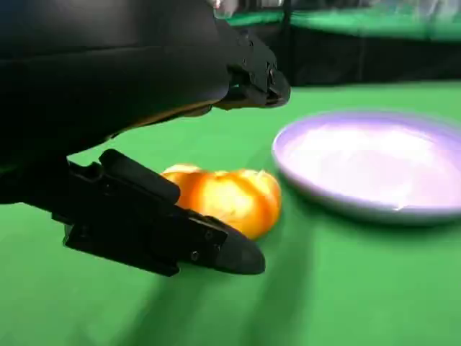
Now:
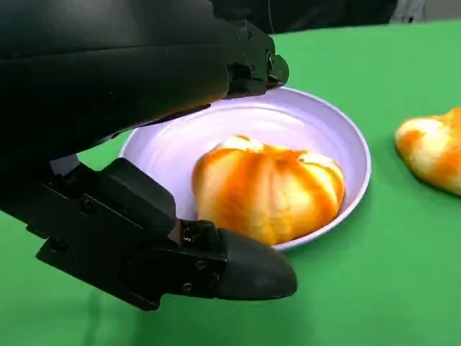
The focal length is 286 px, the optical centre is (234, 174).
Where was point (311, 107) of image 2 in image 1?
[430, 129]
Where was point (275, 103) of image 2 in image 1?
[392, 126]
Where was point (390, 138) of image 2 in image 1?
out of view
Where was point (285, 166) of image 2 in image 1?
moved
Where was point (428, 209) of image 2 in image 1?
out of view
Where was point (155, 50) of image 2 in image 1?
on the gripper
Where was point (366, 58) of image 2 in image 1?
out of view
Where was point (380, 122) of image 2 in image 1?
out of view
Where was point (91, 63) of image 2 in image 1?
on the gripper
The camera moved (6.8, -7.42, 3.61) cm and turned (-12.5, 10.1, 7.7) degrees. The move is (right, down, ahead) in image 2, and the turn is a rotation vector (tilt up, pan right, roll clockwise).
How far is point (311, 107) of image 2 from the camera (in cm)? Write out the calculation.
Match in image 1: (430, 129)
Lens distortion: small
With the camera's turn undone = (430, 129) rotated by (12.5, -10.1, -7.7) degrees = (362, 47)
Parallax in y = 47 - 107 = -60 px
Pixels from centre = 47 - 174 = -127 px
Depth = (focal length × move down - pixels from centre × move ahead) / parallax = (286 × (-7.42) - (-127) × 3.61) / (-60) = (-2122.12 - (-458.47)) / (-60) = -1663.65 / (-60) = 27.7 cm
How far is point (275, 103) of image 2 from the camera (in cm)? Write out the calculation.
Match in image 1: (392, 126)
Lens distortion: small
With the camera's turn undone = (392, 126) rotated by (12.5, -10.1, -7.7) degrees = (328, 47)
Parallax in y = 47 - 103 = -56 px
Pixels from centre = 47 - 174 = -127 px
Depth = (focal length × move down - pixels from centre × move ahead) / parallax = (286 × (-7.42) - (-127) × 3.61) / (-56) = (-2122.12 - (-458.47)) / (-56) = -1663.65 / (-56) = 29.7 cm
